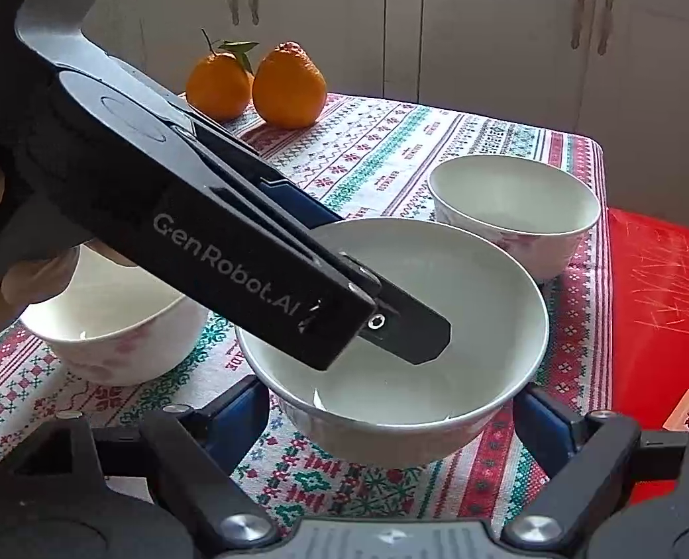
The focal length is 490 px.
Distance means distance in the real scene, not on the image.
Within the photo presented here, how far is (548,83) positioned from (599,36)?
16.6cm

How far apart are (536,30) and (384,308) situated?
40.44 inches

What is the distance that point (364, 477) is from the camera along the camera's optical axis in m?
0.20

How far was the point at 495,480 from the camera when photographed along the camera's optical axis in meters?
0.19

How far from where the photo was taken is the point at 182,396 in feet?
0.77

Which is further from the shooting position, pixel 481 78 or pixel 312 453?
pixel 481 78

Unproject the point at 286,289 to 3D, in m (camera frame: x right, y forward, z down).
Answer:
(-0.011, 0.093, 0.002)

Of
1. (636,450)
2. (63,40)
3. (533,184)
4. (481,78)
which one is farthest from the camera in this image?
(481,78)

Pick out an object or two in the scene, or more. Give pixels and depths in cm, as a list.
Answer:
- plain white bowl (431, 393): 17.7 cm

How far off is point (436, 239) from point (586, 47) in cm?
97.4

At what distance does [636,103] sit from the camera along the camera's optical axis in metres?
0.91

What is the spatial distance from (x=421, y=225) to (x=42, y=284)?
0.458ft

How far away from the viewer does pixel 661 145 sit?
3.069 ft

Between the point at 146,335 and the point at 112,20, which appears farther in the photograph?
the point at 112,20

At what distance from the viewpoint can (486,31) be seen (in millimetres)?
954

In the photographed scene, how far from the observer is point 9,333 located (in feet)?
0.89

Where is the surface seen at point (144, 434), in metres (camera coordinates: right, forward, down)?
(-0.040, 0.089, 0.031)

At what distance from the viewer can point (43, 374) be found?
243mm
